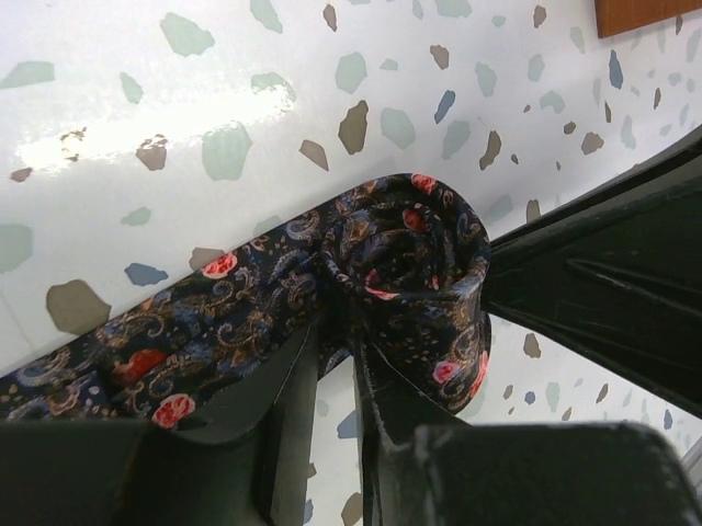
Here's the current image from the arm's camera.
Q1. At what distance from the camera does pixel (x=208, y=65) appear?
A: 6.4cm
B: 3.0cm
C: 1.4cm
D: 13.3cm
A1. D: 13.3cm

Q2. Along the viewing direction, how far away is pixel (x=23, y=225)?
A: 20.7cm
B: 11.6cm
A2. B: 11.6cm

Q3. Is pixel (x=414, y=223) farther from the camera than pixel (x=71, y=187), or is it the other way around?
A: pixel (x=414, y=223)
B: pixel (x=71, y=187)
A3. A: pixel (x=414, y=223)

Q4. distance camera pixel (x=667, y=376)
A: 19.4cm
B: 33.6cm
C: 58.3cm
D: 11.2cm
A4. D: 11.2cm

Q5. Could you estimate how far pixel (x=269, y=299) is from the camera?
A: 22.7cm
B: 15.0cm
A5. B: 15.0cm

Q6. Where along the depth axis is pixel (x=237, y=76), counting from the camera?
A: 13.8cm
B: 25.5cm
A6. A: 13.8cm

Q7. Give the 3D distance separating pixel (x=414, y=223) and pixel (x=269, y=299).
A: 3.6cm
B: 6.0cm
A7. B: 6.0cm

